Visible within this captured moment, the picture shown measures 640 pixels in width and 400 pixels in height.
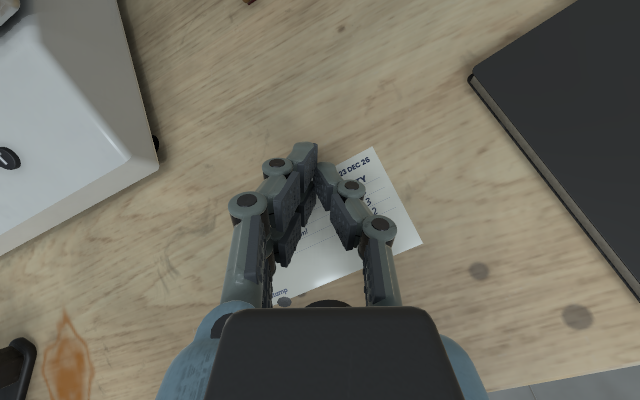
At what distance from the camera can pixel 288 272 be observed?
0.600 ft

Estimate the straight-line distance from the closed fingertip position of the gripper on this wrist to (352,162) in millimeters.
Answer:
43

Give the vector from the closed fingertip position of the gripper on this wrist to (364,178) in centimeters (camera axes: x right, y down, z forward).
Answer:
(3.5, -0.4, 2.7)

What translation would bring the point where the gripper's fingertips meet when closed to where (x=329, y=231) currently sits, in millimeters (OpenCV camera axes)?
(10, 35, 31)

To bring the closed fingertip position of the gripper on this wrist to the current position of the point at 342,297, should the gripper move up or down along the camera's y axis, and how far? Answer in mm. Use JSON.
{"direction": "down", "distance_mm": 82}

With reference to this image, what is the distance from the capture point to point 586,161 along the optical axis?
129 millimetres

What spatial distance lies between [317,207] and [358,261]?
49mm

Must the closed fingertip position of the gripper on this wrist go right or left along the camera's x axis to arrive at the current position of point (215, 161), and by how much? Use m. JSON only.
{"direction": "left", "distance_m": 0.089}

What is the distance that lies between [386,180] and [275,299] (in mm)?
124

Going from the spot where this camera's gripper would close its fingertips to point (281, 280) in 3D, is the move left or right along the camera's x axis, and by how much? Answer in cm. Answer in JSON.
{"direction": "left", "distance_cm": 2.7}

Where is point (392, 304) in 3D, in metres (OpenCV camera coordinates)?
(0.024, 0.034, 0.078)

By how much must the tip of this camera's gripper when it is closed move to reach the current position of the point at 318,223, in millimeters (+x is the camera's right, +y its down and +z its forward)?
(2, 30, 34)

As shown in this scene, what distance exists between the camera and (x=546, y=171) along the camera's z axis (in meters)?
0.138

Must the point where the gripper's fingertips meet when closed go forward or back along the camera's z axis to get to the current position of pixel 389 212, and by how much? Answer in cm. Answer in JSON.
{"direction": "forward", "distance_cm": 2.0}

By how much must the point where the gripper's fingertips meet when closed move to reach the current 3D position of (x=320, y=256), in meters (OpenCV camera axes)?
(0.004, 0.054, 0.032)

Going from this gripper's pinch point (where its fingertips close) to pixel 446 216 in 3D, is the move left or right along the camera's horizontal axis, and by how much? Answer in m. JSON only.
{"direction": "right", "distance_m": 0.087}

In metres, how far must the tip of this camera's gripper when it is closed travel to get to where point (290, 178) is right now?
0.040

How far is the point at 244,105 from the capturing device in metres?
0.205

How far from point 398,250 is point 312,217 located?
66mm

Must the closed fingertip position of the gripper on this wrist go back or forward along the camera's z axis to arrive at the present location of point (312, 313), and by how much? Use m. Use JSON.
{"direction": "back", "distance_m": 0.110}
